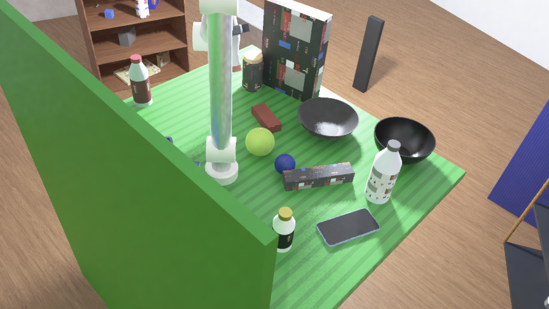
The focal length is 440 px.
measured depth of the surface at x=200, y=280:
64.9 cm
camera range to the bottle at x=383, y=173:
105.8 cm
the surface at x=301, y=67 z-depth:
135.0 cm
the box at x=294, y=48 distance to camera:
132.4 cm
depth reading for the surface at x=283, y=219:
93.7 cm
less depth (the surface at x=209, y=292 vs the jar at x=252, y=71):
the surface at x=209, y=292
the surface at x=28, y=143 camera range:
118.2 cm
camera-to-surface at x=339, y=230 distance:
105.2 cm
